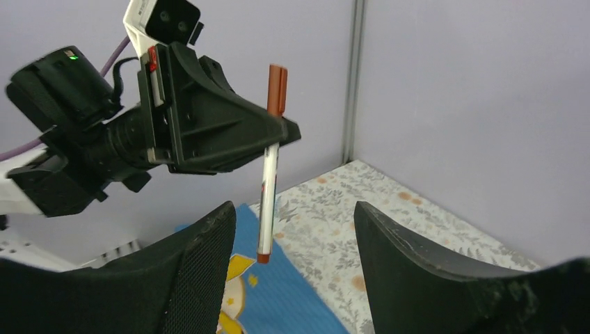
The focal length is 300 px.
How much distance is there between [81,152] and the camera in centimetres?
27.6

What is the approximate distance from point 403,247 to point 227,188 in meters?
0.817

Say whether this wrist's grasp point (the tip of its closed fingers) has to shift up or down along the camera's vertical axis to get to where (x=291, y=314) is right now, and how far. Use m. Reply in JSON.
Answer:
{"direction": "down", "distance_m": 0.261}

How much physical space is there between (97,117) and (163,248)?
0.228 meters

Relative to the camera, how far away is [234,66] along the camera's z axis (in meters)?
0.719

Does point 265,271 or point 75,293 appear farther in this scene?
point 265,271

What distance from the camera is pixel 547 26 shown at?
54.2 cm

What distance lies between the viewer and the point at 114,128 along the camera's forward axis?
260 millimetres

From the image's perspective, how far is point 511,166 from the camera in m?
0.670

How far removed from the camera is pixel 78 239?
27.00 inches

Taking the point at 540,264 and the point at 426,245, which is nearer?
the point at 426,245

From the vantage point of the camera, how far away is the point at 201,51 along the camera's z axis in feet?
2.160

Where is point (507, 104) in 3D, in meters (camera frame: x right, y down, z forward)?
(0.447, -0.142, 0.635)

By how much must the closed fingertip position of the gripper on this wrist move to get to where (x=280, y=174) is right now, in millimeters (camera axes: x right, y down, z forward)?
(-57, -6, 817)

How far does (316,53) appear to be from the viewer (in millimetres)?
842

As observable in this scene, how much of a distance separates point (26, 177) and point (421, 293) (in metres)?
0.354

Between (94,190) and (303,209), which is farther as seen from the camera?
(303,209)

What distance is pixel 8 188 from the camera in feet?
0.963

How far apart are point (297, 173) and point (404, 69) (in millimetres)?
453

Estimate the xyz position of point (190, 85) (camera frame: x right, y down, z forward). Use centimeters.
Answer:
(-8.2, -6.5, 22.8)

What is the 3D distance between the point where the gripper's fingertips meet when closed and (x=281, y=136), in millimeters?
69

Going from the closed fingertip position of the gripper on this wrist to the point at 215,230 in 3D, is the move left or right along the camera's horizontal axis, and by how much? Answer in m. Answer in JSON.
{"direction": "left", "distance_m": 0.029}

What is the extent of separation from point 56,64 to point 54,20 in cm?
37.1

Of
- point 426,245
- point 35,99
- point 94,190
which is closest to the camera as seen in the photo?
point 426,245

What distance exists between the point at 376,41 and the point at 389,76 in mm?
108

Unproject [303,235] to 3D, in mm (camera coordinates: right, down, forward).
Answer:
(15, 167, 775)

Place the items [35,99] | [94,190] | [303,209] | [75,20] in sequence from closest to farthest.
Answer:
[35,99] < [94,190] < [75,20] < [303,209]
